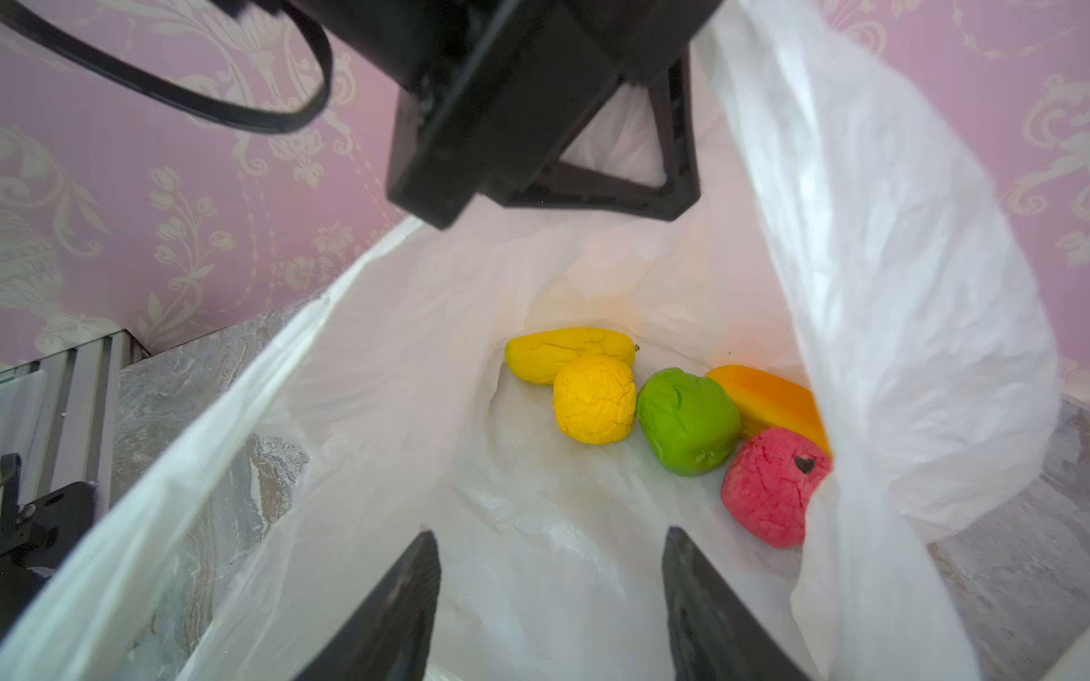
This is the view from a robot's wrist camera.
> I'm about to grab the green fruit at column 687, row 412. How wide is it in inches?
2.6
> Not the length, the width: how wide is the yellow fruit at column 596, row 386 in inches?
2.5
